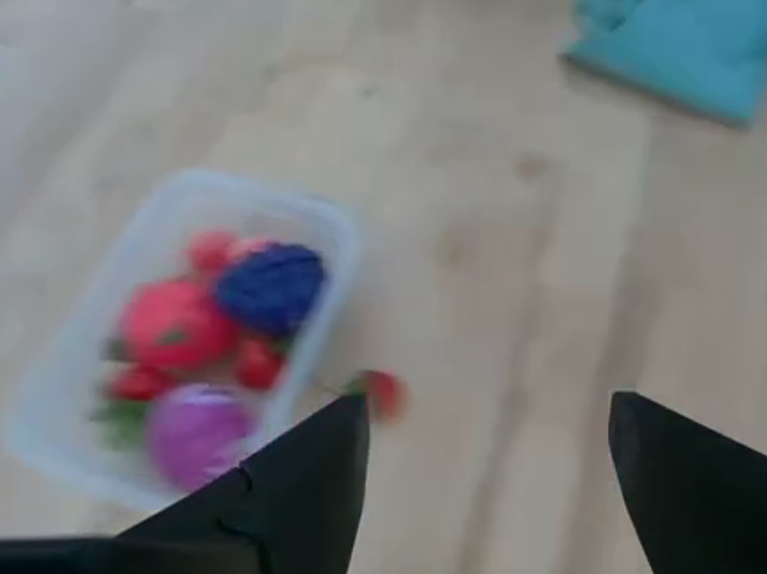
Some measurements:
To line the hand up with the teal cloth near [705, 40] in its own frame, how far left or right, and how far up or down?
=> Go 0.17 m right and 0.10 m up.
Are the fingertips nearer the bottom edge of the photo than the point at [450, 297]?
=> Yes.
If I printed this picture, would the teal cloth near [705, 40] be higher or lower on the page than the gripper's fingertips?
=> In the picture, the teal cloth near [705, 40] appears higher than the gripper's fingertips.
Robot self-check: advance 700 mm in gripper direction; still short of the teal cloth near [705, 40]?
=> No.
